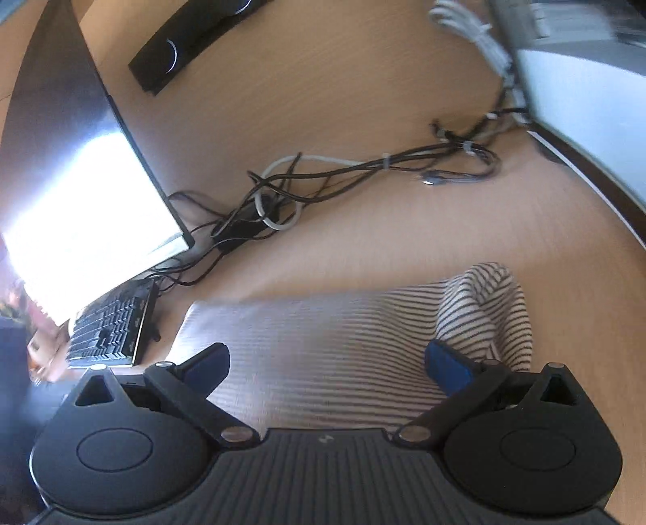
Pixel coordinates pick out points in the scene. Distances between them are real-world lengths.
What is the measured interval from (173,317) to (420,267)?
0.354m

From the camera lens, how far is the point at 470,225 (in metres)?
0.245

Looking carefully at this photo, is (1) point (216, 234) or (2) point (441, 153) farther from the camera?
(1) point (216, 234)

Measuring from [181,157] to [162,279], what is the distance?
223mm

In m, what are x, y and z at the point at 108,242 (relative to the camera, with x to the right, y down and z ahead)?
(-0.288, -0.044, 0.312)

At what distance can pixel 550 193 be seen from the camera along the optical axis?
218 millimetres

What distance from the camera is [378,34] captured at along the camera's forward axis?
276mm

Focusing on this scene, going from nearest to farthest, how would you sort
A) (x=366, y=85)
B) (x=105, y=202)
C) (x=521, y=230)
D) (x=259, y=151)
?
(x=521, y=230) < (x=105, y=202) < (x=366, y=85) < (x=259, y=151)

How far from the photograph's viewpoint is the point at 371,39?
282mm

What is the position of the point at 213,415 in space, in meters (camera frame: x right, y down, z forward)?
(-0.028, 0.034, 0.063)

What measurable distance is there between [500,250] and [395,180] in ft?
0.618

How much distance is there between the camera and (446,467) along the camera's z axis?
0.152 feet

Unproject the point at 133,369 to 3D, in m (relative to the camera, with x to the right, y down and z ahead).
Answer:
(-0.275, 0.131, 0.342)

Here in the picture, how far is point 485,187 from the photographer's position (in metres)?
0.269

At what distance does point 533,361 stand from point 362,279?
163mm

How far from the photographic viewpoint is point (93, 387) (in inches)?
2.55

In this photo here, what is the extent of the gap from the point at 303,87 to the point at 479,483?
0.426 metres

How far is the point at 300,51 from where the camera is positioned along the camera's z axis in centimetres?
30.8

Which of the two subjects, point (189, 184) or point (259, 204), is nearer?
point (259, 204)

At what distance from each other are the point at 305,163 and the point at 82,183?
0.305 metres

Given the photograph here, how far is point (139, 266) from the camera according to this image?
1.051ft

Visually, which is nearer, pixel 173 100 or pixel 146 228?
pixel 146 228

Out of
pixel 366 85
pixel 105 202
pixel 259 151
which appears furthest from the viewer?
pixel 259 151
